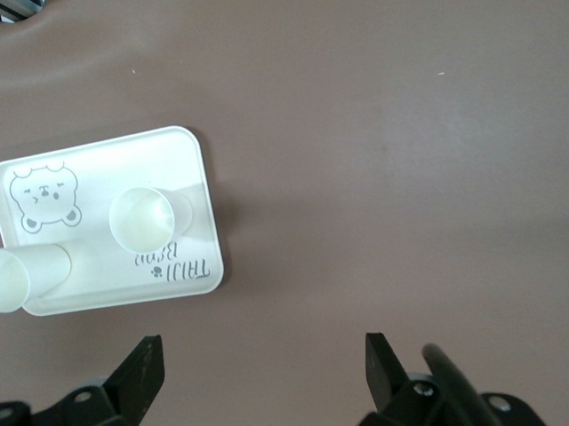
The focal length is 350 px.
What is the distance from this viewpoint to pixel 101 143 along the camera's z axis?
1.472 ft

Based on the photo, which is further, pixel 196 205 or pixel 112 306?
pixel 112 306

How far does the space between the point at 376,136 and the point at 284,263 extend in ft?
0.647

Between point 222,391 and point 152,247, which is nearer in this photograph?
point 152,247

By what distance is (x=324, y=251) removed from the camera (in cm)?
44.1

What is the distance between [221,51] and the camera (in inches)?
16.82

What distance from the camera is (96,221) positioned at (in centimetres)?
47.0

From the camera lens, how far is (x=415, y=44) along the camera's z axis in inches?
15.82

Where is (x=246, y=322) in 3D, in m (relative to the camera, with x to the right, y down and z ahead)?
(-0.054, 0.146, 0.463)

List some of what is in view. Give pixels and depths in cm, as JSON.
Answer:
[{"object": "tray", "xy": [116, 160], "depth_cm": 45.7}, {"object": "cup", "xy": [143, 220], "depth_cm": 45.4}]

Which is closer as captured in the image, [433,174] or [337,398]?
[433,174]

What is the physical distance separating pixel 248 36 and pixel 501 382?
54.0 cm

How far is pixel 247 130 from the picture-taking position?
43.5 cm

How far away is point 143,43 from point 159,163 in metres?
0.154

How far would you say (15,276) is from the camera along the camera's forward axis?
0.407 metres

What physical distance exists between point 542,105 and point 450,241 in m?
0.188

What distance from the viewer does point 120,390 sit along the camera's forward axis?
0.113 metres

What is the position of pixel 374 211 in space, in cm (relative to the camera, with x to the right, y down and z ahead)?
(10.9, -0.3, 42.8)
